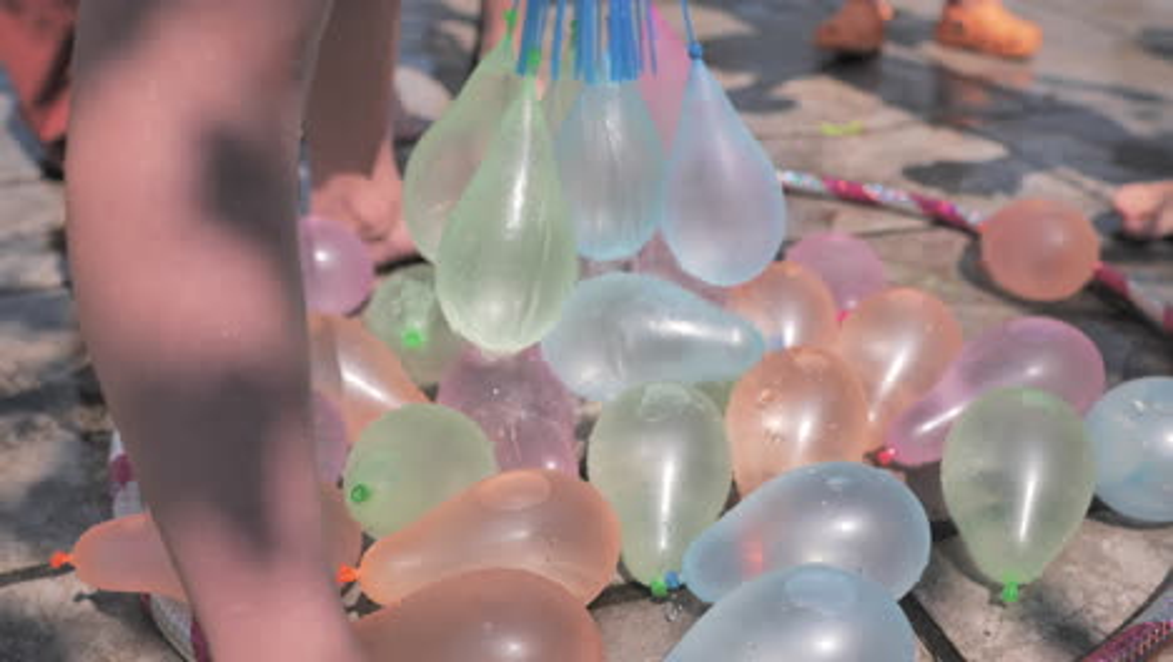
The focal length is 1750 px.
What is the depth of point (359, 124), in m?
0.831
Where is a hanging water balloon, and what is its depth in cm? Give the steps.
Location: (510, 239)
Edge pixels: (495, 349), (532, 78)
Span in pixels = √((532 − 495)² + (349 − 78)²) = 274 px
Actual span ≈ 10.2 cm
Distance from the camera = focal length × actual span / span in pixels = 1750 × 10.2 / 274 = 65.1 cm
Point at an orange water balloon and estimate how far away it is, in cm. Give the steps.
Location: (151, 560)
Edge pixels: (71, 562), (359, 530)
Span in pixels = √((359 − 71)² + (562 − 530)²) = 290 px
Actual span ≈ 10.0 cm
Distance from the camera = focal length × actual span / span in pixels = 1750 × 10.0 / 290 = 60.3 cm
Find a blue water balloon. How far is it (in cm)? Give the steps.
Location: (815, 530)
Edge pixels: (685, 555), (926, 517)
Span in pixels = √((926 − 685)² + (555 − 517)²) = 244 px
Actual span ≈ 8.4 cm
Distance from the camera = focal length × actual span / span in pixels = 1750 × 8.4 / 244 = 60.2 cm
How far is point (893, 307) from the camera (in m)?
0.726
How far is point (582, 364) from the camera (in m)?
0.697
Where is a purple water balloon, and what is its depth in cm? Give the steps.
Location: (998, 369)
Edge pixels: (886, 435), (1089, 339)
Span in pixels = √((1089 − 886)² + (435 − 339)²) = 225 px
Actual span ≈ 8.9 cm
Distance from the camera = focal length × actual span / span in pixels = 1750 × 8.9 / 225 = 69.2 cm
